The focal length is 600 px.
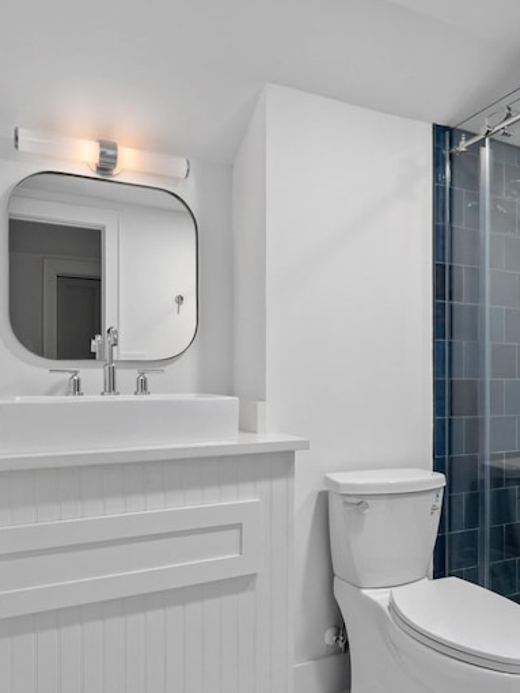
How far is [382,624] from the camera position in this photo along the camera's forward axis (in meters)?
1.74

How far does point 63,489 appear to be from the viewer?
1.53 meters

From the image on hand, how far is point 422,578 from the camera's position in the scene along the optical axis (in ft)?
6.33

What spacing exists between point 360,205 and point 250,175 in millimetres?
403

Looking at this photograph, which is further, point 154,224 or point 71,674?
point 154,224

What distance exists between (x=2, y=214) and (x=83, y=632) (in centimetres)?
133

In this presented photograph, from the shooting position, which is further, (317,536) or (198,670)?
(317,536)

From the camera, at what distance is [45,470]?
1.52m

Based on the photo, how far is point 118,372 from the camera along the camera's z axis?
85.0 inches

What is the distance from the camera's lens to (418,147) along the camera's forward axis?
2296 mm

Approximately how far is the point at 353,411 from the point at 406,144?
1.02 m

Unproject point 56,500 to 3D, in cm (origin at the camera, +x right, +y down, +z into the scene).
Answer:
(-51, 39, 153)

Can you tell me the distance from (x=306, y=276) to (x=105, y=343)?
0.72 meters

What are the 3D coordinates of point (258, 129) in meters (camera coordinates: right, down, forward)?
(0.00, -0.73, 2.11)

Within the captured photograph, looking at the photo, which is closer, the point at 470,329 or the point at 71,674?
the point at 71,674

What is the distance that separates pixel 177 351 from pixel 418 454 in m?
0.99

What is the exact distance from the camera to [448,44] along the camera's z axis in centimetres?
199

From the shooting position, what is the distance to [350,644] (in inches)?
74.9

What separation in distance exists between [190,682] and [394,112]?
2.03 m

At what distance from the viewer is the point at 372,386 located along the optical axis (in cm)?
216

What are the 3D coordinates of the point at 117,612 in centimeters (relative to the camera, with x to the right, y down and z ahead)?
(-38, 71, 157)
